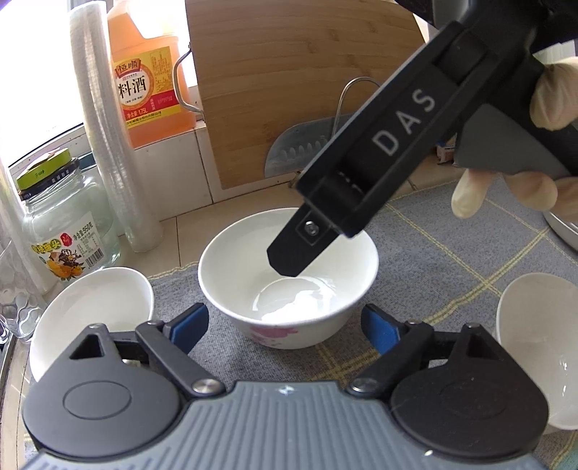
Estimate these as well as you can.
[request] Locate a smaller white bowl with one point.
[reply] (x=90, y=307)
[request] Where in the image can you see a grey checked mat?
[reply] (x=452, y=253)
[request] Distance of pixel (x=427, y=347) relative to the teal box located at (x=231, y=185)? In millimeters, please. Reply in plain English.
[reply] I don't see a teal box.
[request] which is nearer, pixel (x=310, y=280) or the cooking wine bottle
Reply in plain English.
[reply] Pixel (x=310, y=280) is closer.
